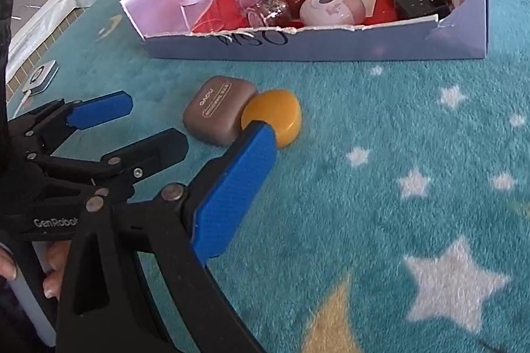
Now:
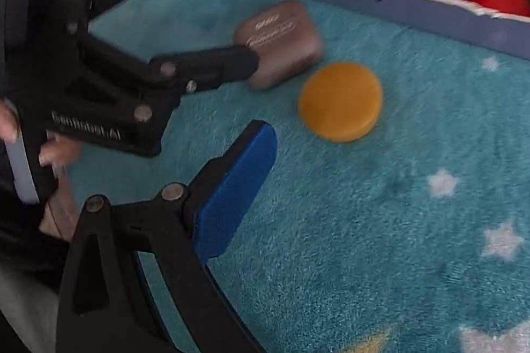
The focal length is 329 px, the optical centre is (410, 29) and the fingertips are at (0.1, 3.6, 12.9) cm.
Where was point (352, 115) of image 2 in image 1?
[281, 122]
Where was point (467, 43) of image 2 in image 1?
[357, 61]
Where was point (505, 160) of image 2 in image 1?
[400, 129]
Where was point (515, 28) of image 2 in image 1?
[384, 36]
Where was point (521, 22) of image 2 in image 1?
[383, 28]
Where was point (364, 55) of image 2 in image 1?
[283, 86]
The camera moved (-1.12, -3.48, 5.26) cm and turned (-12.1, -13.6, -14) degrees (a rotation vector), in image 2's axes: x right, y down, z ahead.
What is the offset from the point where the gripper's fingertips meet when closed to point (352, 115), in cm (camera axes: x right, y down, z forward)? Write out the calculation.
Match in image 1: (281, 122)
Lens distortion: large, but it has little effect on this depth
With the camera's turn undone = (281, 122) rotated by (12.1, 13.6, 14) degrees = (358, 25)
Shift in y = 25 - 115 = -90 px
Pixels from centre = 25 - 29 = -4 px
Depth = (focal length · move down - pixels from centre · move ahead) / shift = (329 · (-3.48) - (-4) · 5.26) / (-90) = (-1144.92 - (-21.04)) / (-90) = -1123.88 / (-90) = 12.5 cm
Right of the camera ≈ -2.2 cm
Down from the camera ≈ 3.4 cm
From the fingertips = (right, down, depth) - fingertips = (-2.2, 3.4, 12.5) - (0.1, 3.6, 12.9) = (-2.3, -0.2, -0.4) cm
Between the fingers? maybe
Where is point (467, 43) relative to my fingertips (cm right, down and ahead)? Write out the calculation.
Match in image 1: (357, 61)
Lens distortion: small
With the camera's turn undone = (357, 61) rotated by (12.1, 13.6, 14) degrees = (437, -13)
Shift in y = -13 - 43 = -56 px
Pixels from centre = -13 - 29 = -42 px
Depth = (focal length · move down - pixels from centre · move ahead) / shift = (329 · (-3.48) - (-42) · 5.26) / (-56) = (-1144.92 - (-220.92)) / (-56) = -924 / (-56) = 16.5 cm
Right of the camera = (x - centre x) · depth / focal length = (467 - 410) · 16.5 / 329 = 2.9 cm
Down from the camera = (y - centre y) · depth / focal length = (43 - 29) · 16.5 / 329 = 0.7 cm
From the fingertips = (right, down, depth) - fingertips = (2.9, 0.7, 16.5) - (0.1, 3.6, 12.9) = (2.8, -2.9, 3.6) cm
Between the fingers? no
